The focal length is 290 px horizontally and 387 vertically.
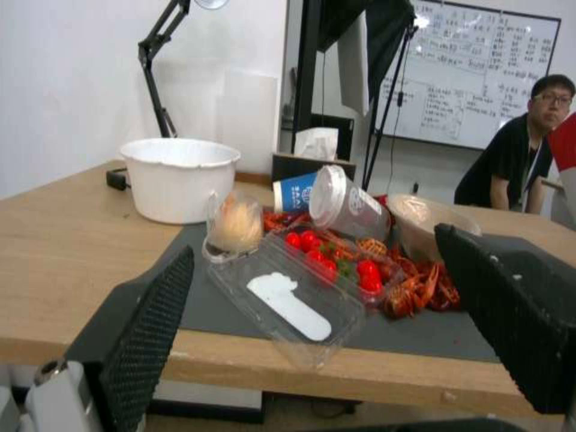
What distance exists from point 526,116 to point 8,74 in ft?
7.928

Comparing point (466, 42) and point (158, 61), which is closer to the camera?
point (158, 61)

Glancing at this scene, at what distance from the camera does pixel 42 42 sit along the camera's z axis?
0.789 meters

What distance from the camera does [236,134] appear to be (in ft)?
2.698

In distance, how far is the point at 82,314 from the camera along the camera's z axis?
11.87 inches

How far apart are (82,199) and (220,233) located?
1.118 ft

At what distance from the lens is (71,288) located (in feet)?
1.101

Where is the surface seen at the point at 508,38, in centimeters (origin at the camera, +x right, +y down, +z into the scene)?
(189.9, -120.2, 249.9)

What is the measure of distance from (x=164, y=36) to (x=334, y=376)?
0.669m

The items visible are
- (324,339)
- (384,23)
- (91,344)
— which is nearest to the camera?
(91,344)

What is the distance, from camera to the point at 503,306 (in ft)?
0.278

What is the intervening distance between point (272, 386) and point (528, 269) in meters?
0.236

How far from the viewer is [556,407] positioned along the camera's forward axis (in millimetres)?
73

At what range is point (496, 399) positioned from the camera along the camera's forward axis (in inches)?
11.04

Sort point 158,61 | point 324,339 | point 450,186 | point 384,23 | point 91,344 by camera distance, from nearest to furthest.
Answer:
point 91,344, point 324,339, point 158,61, point 384,23, point 450,186

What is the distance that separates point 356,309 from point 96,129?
0.872 m

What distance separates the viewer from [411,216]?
579mm

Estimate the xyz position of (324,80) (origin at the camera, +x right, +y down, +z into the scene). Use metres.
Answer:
(0.304, -0.926, 2.524)

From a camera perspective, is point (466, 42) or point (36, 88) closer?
point (36, 88)

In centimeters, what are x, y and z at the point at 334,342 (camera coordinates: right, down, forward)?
(4.6, 9.2, 29.7)

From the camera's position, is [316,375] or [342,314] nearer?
[316,375]

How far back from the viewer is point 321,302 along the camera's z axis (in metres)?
0.356

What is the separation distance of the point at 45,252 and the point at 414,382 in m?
0.476
